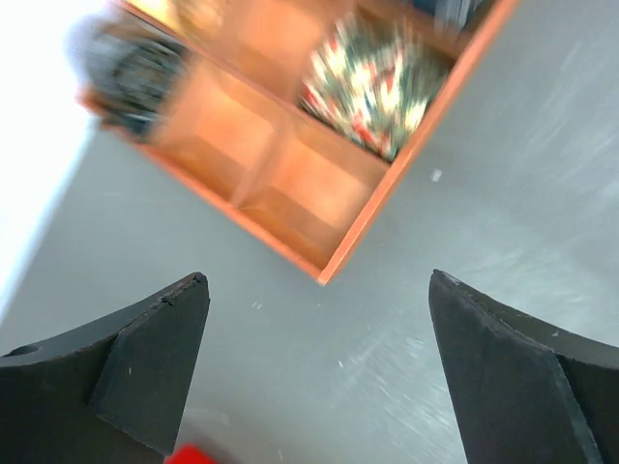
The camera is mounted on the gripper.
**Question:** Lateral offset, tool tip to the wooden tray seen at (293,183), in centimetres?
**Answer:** 2.0 centimeters left

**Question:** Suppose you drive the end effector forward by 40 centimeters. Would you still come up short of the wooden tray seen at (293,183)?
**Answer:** no

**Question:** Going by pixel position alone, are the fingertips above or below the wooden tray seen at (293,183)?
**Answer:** below

